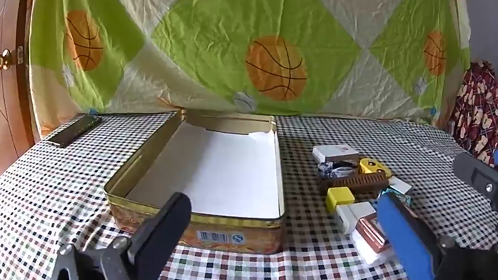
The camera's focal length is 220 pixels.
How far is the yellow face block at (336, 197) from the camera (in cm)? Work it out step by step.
Physical span ≈ 3.7 cm
Edges: (325, 203), (350, 190)
Apparent span = √((350 − 325)² + (203 − 190)²) = 28 px
Depth = focal length × physical span / apparent span = 220 × 3.7 / 28 = 29.1 cm
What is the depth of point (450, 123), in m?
0.743
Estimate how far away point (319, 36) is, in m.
0.510
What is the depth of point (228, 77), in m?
0.504
